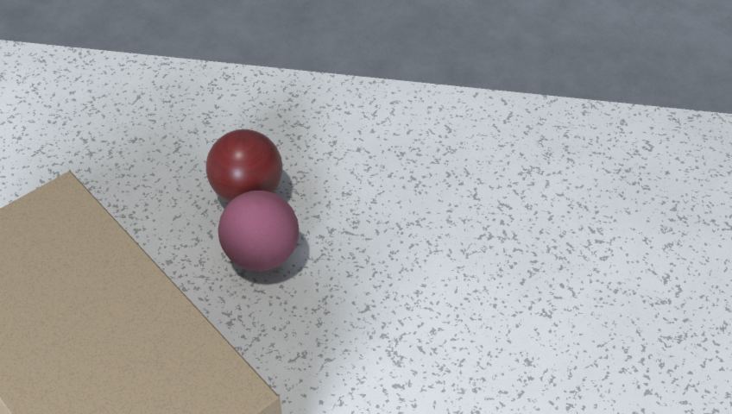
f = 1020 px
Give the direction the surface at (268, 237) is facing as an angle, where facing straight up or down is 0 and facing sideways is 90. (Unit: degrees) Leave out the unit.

52

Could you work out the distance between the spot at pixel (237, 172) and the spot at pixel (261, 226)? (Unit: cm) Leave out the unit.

4.4

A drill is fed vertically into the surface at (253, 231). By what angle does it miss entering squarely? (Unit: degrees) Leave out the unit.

40

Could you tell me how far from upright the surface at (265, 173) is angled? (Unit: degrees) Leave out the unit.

26

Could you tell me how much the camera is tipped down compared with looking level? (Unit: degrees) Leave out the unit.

49

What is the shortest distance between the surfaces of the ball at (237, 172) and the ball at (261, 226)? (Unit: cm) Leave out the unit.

0.5

